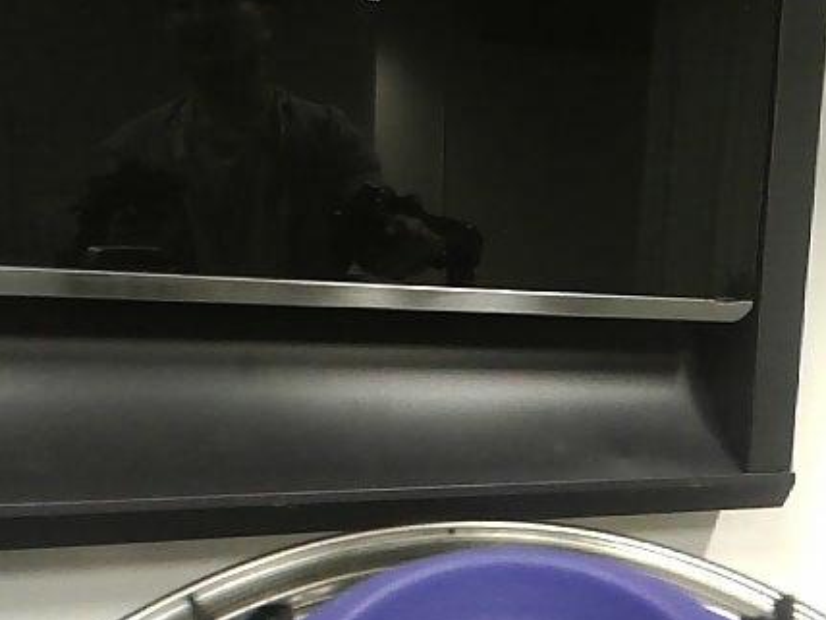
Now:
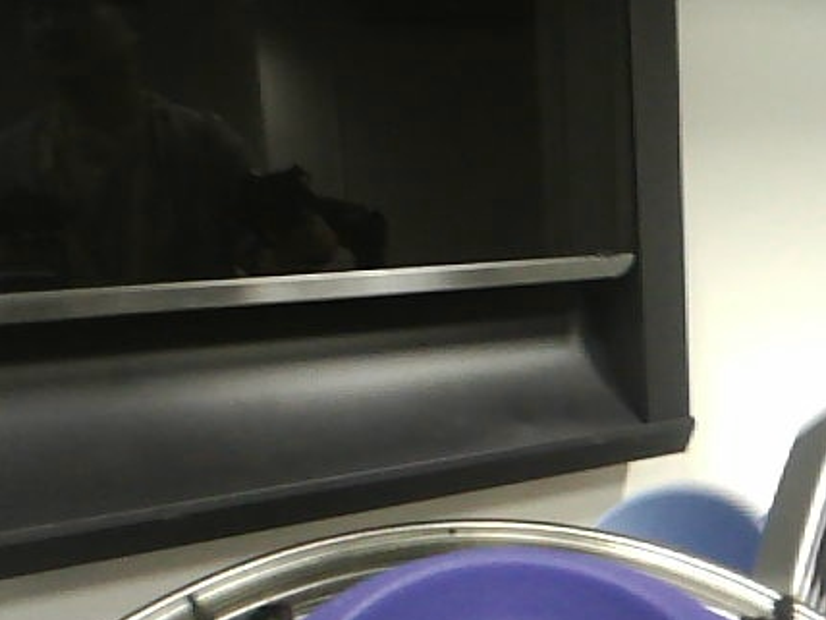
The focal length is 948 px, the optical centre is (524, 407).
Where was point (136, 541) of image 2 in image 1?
[243, 523]
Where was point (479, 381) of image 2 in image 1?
[584, 409]
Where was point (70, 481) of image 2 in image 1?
[191, 458]
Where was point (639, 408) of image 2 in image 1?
[740, 456]
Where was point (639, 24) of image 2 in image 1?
[788, 77]
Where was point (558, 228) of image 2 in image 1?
[679, 268]
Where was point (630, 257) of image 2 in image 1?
[748, 305]
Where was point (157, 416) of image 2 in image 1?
[277, 405]
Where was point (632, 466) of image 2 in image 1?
[723, 515]
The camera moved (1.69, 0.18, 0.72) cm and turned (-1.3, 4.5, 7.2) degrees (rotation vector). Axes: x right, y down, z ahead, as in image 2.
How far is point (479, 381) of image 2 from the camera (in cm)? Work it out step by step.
In image 1: (584, 409)
Lens distortion: small
Corrected for the turn = (584, 409) rotated by (1.3, -4.5, -7.2) degrees = (508, 385)
Shift in x = 508 - 479 = 29 px
Pixels from centre = 508 - 524 = -16 px
Depth = (focal length * move right - pixels from centre * move ahead) / shift = (948 * 1.69 - (-16) * 0.72) / 29 = (1602.12 - (-11.52)) / 29 = 1613.64 / 29 = 55.6 cm
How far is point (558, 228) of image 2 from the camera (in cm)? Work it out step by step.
In image 1: (679, 268)
Lens distortion: small
Corrected for the turn = (679, 268) rotated by (1.3, -4.5, -7.2) degrees = (584, 234)
Shift in x = 584 - 558 = 26 px
Pixels from centre = 584 - 524 = 60 px
Depth = (focal length * move right - pixels from centre * move ahead) / shift = (948 * 1.69 - 60 * 0.72) / 26 = (1602.12 - 43.2) / 26 = 1558.92 / 26 = 60.0 cm
